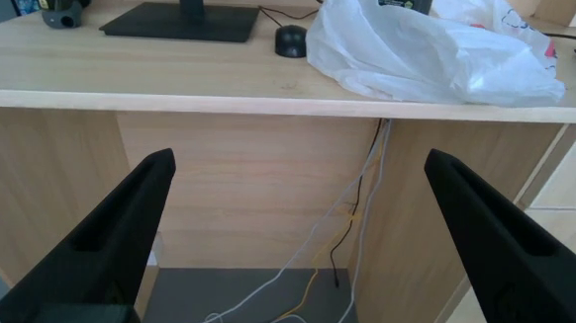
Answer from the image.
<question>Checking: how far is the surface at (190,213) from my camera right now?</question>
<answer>It's about 106.5 centimetres away.</answer>
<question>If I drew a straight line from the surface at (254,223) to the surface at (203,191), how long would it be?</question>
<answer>It comes to 21.8 centimetres.</answer>
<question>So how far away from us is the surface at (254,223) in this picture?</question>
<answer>Depth: 110.5 centimetres.</answer>
